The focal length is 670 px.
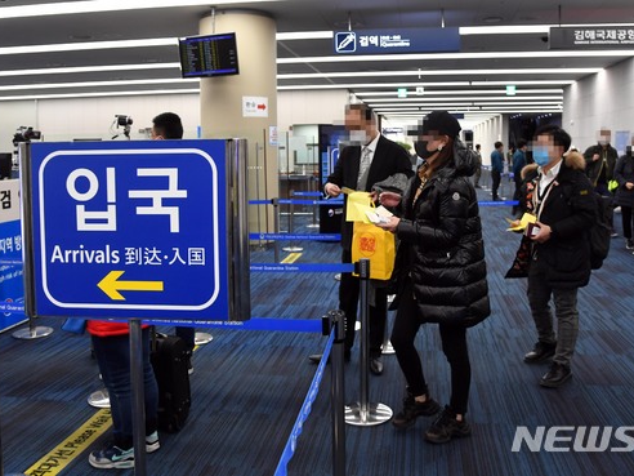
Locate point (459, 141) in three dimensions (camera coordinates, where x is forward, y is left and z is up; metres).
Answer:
(3.11, -0.66, 0.45)

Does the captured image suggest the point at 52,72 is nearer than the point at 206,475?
No

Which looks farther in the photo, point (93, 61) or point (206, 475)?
point (93, 61)

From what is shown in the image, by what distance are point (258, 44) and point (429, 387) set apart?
22.5ft

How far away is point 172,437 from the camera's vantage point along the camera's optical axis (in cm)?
327

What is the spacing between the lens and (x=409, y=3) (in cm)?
954

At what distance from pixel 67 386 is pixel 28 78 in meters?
15.9

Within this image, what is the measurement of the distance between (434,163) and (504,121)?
36.4 m

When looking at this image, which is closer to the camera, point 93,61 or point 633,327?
point 633,327

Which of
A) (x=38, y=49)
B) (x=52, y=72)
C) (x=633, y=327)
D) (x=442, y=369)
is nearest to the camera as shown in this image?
(x=442, y=369)

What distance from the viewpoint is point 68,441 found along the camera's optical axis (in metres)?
3.24

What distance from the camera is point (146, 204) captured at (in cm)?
153

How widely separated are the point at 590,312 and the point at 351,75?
13.0 meters

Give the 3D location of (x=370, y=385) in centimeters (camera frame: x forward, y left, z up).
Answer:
(405, -32, -89)

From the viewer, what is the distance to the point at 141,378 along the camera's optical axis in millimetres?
1578

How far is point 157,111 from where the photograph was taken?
75.7 ft

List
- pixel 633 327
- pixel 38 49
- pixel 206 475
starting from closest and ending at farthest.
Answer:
pixel 206 475 < pixel 633 327 < pixel 38 49

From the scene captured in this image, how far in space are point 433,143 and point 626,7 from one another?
855cm

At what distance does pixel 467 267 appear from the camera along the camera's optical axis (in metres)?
2.99

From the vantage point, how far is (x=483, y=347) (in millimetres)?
4844

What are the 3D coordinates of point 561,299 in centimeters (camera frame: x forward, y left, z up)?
(394, -142, -36)

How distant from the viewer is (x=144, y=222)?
5.02ft

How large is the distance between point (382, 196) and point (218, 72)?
248 inches
